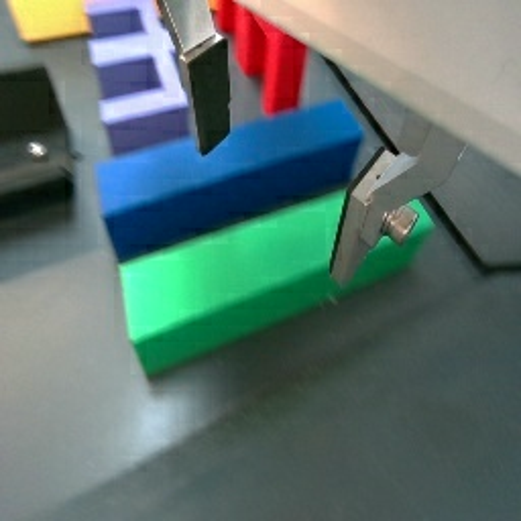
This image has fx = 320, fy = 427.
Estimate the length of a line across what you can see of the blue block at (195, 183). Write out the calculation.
Actual size ≈ 19.5 cm
Opposite edges: (102, 215), (359, 129)
Apparent size = √((359 − 102)² + (215 − 129)²) = 271 px
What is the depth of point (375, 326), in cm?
21.8
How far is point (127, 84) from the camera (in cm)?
29.8
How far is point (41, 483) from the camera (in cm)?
16.3
